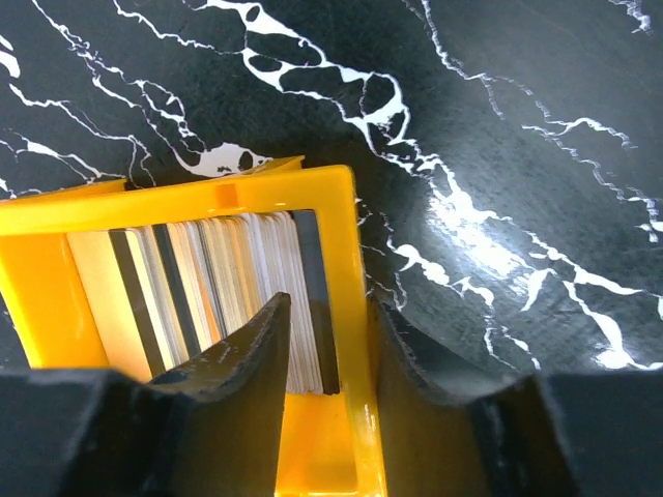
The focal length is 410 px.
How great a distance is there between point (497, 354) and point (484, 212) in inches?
2.89

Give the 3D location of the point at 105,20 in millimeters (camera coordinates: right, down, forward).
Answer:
(-102, -103, 178)

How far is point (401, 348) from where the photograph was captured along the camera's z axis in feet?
0.306

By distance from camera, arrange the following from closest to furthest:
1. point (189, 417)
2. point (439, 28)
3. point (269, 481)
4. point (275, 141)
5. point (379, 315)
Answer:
point (189, 417) → point (269, 481) → point (379, 315) → point (439, 28) → point (275, 141)

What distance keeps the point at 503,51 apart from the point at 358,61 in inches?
2.30

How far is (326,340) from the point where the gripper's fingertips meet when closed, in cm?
4.0

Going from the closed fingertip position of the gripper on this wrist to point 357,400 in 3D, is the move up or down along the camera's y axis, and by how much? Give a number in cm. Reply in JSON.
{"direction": "down", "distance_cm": 3.2}

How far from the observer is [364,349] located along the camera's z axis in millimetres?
135

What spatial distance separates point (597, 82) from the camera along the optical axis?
0.160 meters

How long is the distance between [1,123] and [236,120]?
0.122 m

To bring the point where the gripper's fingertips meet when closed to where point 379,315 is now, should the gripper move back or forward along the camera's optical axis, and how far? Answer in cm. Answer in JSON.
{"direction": "back", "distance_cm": 2.9}

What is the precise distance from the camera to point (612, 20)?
0.504 ft

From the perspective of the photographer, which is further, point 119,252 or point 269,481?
point 119,252

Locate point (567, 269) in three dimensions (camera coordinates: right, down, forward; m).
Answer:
(0.106, 0.008, 0.185)

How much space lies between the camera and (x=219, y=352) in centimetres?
9.1

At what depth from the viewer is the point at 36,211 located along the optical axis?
0.143 metres

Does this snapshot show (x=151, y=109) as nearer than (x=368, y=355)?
No

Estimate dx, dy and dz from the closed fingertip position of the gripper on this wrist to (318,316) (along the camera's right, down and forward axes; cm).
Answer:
(-0.6, 0.9, 3.1)

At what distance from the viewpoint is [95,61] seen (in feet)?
0.602

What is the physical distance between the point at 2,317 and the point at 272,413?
22.6 cm

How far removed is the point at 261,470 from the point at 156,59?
0.176 meters

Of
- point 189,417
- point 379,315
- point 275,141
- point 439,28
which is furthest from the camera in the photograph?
point 275,141

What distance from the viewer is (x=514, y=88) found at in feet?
0.541

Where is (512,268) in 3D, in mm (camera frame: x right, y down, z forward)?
(82, 7, 188)

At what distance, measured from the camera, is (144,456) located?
0.129ft

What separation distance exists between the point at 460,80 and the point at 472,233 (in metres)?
0.066
